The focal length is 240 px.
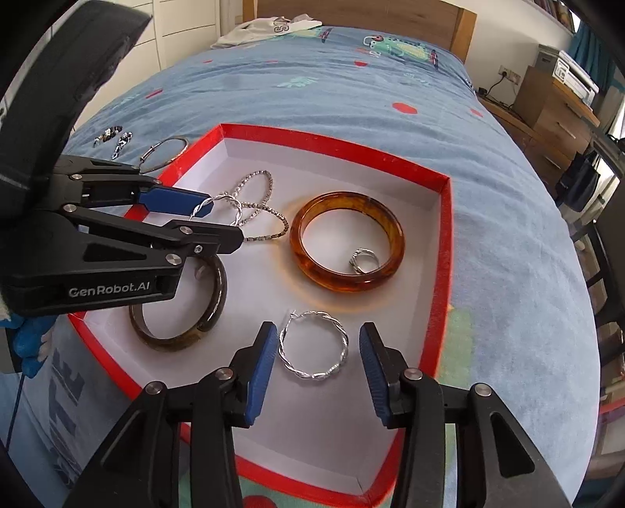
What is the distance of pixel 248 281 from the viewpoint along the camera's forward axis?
0.474 feet

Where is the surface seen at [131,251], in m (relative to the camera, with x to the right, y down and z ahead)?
(-0.068, -0.006, 0.068)

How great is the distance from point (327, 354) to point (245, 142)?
18.6 cm

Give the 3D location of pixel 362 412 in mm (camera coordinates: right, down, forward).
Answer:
(23, 76, 107)

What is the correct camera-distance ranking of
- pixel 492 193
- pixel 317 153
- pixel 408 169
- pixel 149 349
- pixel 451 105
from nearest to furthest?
pixel 149 349, pixel 408 169, pixel 317 153, pixel 492 193, pixel 451 105

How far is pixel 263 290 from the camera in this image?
14.2 cm

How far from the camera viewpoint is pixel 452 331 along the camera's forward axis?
126 mm

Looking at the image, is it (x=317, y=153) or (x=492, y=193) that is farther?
(x=492, y=193)

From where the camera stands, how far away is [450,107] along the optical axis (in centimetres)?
37.9

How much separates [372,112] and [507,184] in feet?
0.675

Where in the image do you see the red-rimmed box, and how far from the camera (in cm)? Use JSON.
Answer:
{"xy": [445, 250], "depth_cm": 12.5}

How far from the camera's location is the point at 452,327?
5.00 inches

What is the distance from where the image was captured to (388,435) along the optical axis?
0.098 metres

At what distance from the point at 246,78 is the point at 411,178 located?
16.85 inches

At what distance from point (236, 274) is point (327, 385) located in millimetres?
86

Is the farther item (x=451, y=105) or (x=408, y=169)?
(x=451, y=105)

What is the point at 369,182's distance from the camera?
179mm

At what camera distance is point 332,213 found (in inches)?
6.72
